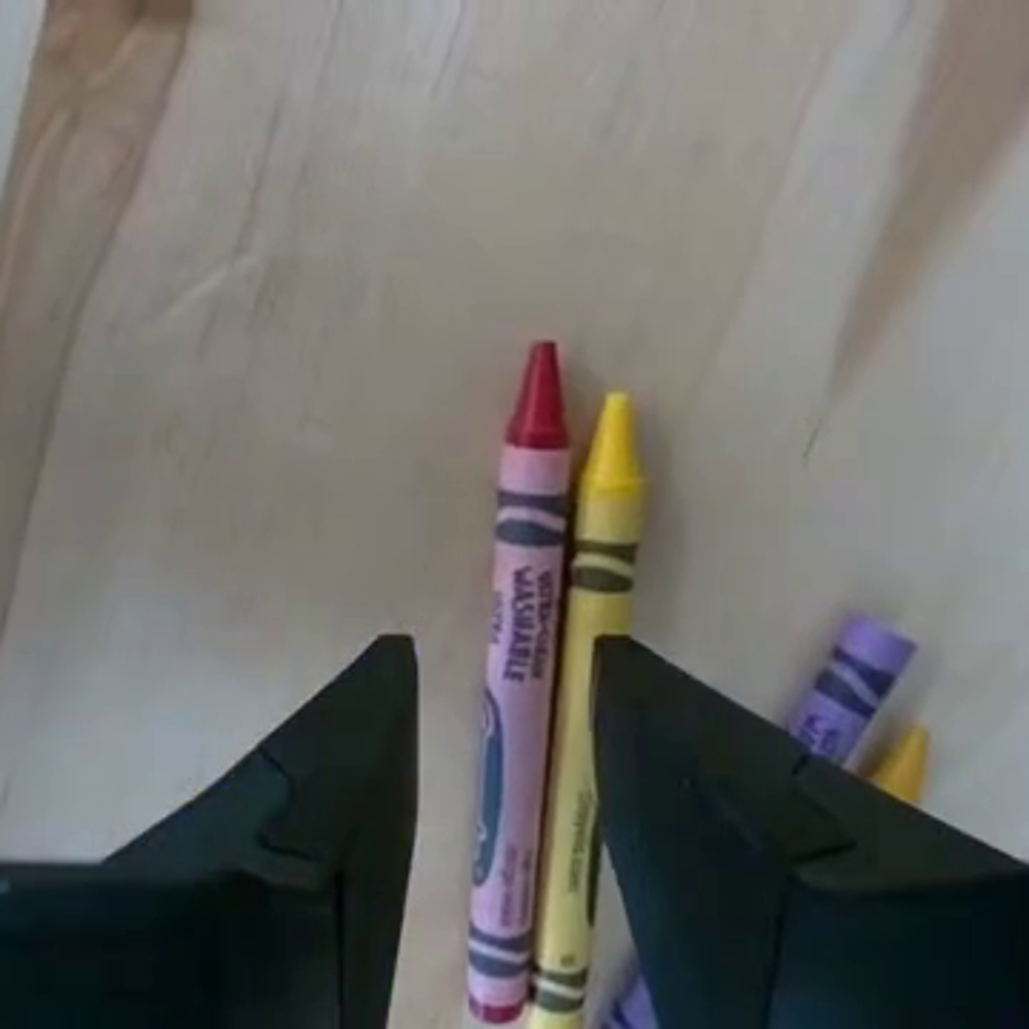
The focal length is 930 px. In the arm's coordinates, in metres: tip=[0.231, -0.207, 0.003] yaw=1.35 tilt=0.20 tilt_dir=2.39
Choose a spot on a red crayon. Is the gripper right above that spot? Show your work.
Red crayon: at (524, 575)
Spot straight below the gripper: (505, 667)
Error right in the picture ~ 0.002 m
Error up in the picture ~ 0.012 m
Picture right, in the arm's axes = (cos(yaw), sin(yaw)) = (cos(1.35), sin(1.35)) = (0.219, 0.976)
Picture up, in the arm's axes = (-sin(yaw), cos(yaw)) = (-0.976, 0.219)
Move = error right * picture right + error up * picture up = 0.002 * (0.219, 0.976) + 0.012 * (-0.976, 0.219) = (-0.011, 0.005) m
Goal = tip + move = (0.231, -0.207) + (-0.011, 0.005) = (0.220, -0.202) m
Length of the move = sqrt((-0.011)**2 + 0.005**2) = 0.012 m
Lined up (within 0.02 m)? 0.012 < 0.02, so yes
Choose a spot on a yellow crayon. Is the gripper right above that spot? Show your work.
Yellow crayon: at (593, 604)
Spot straight below the gripper: (505, 667)
Error right in the picture ~ 0.010 m
Error up in the picture ~ 0.008 m
Picture right, in the arm's axes = (cos(yaw), sin(yaw)) = (cos(1.35), sin(1.35)) = (0.219, 0.976)
Picture up, in the arm's axes = (-sin(yaw), cos(yaw)) = (-0.976, 0.219)
Move = error right * picture right + error up * picture up = 0.010 * (0.219, 0.976) + 0.008 * (-0.976, 0.219) = (-0.006, 0.012) m
Goal = tip + move = (0.231, -0.207) + (-0.006, 0.012) = (0.225, -0.195) m
Length of the move = sqrt((-0.006)**2 + 0.012**2) = 0.013 m
Lined up (within 0.02 m)? 0.013 < 0.02, so yes
